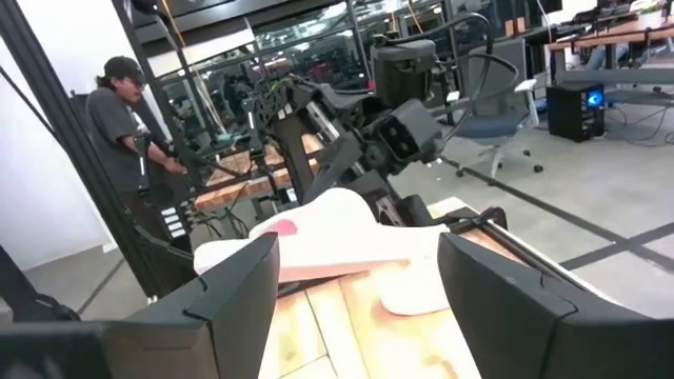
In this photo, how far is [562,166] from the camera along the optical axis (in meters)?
2.993

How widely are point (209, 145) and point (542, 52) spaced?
11.852 ft

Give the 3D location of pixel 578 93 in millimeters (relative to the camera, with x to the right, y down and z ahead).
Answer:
(2295, -898, 3210)

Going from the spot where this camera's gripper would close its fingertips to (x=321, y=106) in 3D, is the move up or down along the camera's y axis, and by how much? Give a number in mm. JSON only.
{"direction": "up", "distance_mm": 103}

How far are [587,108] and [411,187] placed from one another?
71.06 inches

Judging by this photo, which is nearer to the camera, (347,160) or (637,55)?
(347,160)

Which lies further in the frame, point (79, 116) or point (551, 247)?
point (551, 247)

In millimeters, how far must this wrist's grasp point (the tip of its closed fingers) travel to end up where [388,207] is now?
253

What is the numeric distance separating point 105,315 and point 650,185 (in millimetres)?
4077

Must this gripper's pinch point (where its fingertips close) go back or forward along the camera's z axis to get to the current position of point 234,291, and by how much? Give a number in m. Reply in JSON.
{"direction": "back", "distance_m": 0.040}

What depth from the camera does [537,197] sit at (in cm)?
264.2

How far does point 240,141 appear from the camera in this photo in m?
2.328

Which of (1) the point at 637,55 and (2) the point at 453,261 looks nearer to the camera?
(2) the point at 453,261

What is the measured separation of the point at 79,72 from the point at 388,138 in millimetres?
3477

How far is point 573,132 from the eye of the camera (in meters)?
3.369

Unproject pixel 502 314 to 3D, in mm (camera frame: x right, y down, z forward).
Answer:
(36, 27, 73)

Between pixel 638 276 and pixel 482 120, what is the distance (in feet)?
6.013

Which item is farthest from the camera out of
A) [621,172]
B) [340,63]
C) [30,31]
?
[340,63]

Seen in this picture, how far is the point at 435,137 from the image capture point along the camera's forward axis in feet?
1.055

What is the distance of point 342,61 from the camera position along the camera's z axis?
493.6cm

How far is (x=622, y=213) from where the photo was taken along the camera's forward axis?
2176 mm

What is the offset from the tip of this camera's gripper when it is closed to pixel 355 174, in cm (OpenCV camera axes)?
(0.9, -3.2, 23.1)

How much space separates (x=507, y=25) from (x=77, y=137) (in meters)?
4.800

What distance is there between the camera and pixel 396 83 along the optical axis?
0.370m

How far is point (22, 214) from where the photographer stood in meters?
3.580

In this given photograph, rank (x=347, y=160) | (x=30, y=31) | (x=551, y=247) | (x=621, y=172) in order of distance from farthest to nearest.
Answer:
(x=621, y=172) → (x=551, y=247) → (x=30, y=31) → (x=347, y=160)

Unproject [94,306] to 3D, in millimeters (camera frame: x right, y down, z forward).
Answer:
(-1978, 973, 2787)
